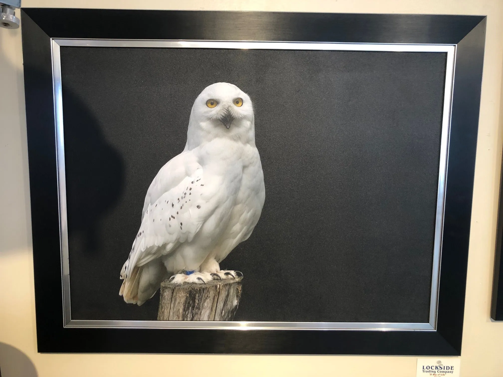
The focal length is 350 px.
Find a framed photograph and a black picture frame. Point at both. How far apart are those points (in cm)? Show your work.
Framed photograph: pixel (250, 181), depth ~ 66.6 cm
Black picture frame: pixel (250, 29), depth ~ 64.7 cm
Offset in the image plane ~ 27.8 cm
Depth offset = 66.6 - 64.7 = 1.9 cm
Distance = sqrt(offset in the image plane**2 + depth offset**2) = sqrt(27.8**2 + 1.9**2) = 27.9 cm
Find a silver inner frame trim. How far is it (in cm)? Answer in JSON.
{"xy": [256, 45], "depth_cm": 65.1}
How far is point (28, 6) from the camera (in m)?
0.651
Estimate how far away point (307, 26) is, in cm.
64.8
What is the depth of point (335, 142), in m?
0.676
